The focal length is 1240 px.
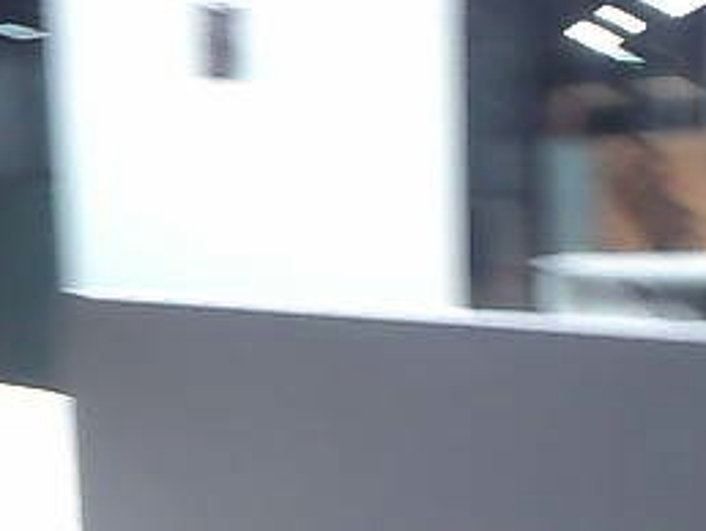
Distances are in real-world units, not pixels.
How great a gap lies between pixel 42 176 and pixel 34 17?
586mm

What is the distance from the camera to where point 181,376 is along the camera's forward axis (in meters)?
1.004

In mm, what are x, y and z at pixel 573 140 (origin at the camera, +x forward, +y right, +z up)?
(5656, 1010, 571)

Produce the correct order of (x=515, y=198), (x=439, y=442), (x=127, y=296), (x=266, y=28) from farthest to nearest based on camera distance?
1. (x=515, y=198)
2. (x=266, y=28)
3. (x=127, y=296)
4. (x=439, y=442)

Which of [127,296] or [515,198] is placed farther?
[515,198]

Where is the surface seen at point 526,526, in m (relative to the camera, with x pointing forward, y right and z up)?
(0.772, 0.108, -0.162)

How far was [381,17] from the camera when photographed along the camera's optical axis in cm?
309.8

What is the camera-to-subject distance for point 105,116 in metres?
2.865

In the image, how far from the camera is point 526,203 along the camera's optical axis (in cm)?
556.2

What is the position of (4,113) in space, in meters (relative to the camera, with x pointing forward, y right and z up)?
(4.590, -1.271, 0.555)

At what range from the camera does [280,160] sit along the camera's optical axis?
301.1cm

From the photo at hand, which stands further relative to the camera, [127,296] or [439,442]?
[127,296]

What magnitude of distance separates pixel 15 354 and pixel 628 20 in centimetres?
313.2

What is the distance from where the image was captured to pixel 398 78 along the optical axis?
123.02 inches

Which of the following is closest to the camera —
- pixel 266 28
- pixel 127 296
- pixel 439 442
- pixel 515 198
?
pixel 439 442

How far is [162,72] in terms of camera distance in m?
2.902

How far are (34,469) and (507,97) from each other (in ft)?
12.993

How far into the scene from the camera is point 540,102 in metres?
5.573

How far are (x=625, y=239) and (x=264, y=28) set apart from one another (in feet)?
5.787

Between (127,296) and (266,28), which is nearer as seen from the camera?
(127,296)

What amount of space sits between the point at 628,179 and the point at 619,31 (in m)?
1.685

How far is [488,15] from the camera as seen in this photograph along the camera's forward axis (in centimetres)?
546.1

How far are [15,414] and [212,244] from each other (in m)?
0.823
